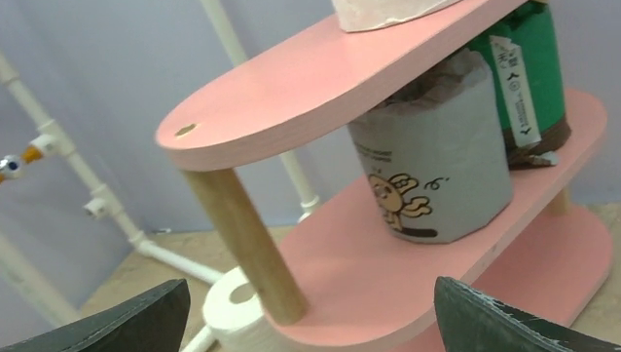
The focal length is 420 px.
**Question:** In this image, which is closer: point column 101, row 303 or point column 570, row 251?
**Answer:** point column 570, row 251

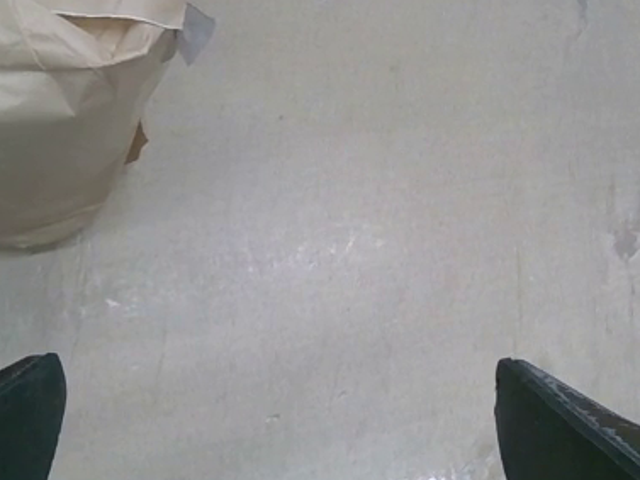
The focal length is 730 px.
**Question:** In this image, which is closer: point column 89, row 373 or point column 488, row 112?
**Answer:** point column 89, row 373

